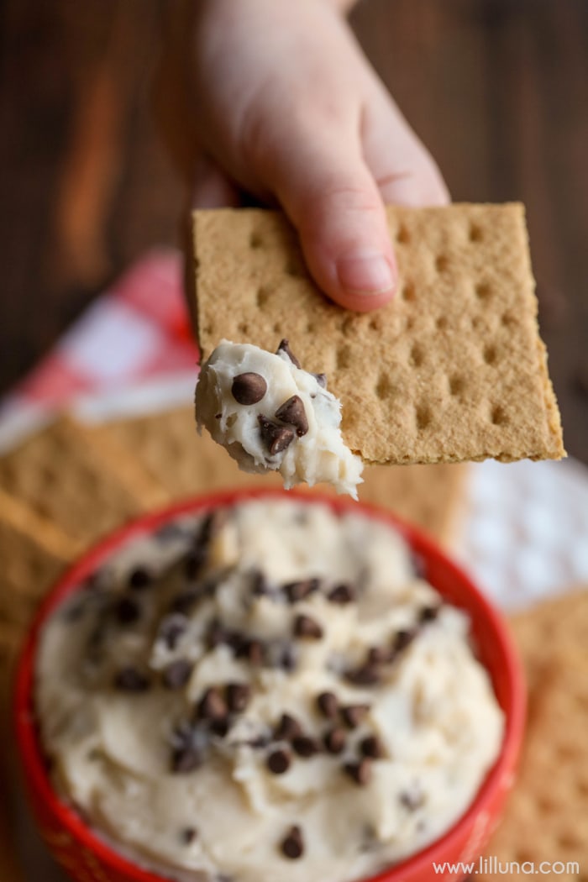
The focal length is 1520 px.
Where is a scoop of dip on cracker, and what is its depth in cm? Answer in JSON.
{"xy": [275, 416], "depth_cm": 24.1}
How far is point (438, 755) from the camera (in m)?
0.30
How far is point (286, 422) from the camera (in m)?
0.24
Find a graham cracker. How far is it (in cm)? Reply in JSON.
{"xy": [222, 472], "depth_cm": 40.0}
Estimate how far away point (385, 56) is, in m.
0.54
